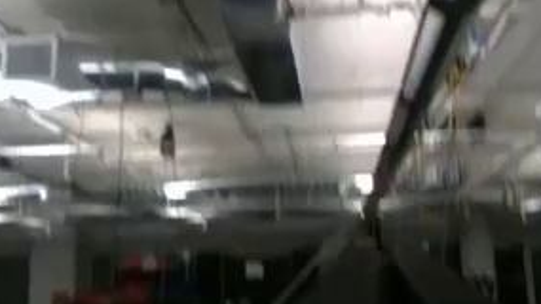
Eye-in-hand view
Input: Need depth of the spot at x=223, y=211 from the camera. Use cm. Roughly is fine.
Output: Roughly 490 cm.
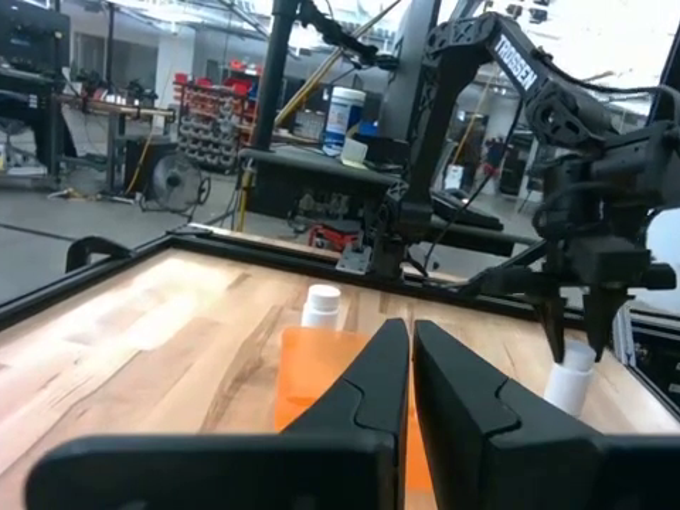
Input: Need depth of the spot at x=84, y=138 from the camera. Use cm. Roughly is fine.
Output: Roughly 427 cm.
